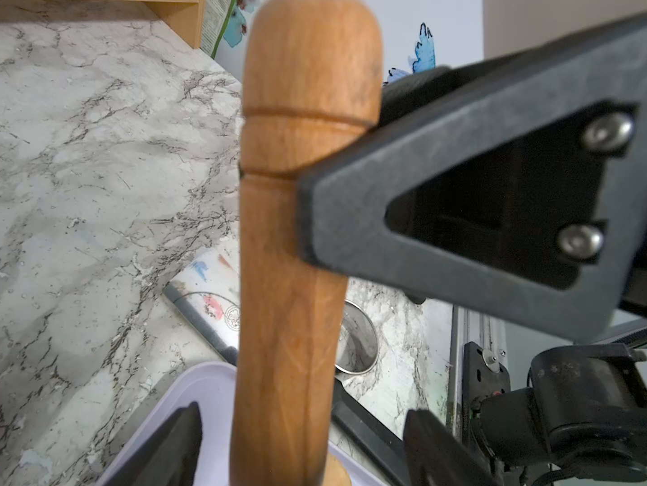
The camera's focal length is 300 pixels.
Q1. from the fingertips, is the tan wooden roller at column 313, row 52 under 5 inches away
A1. Yep

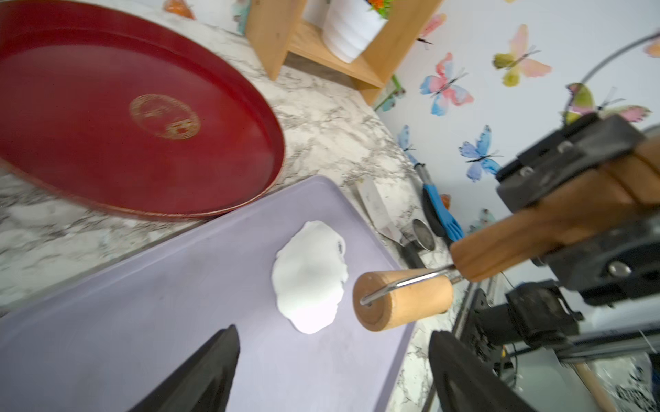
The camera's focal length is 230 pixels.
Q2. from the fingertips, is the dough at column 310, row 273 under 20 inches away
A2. Yep

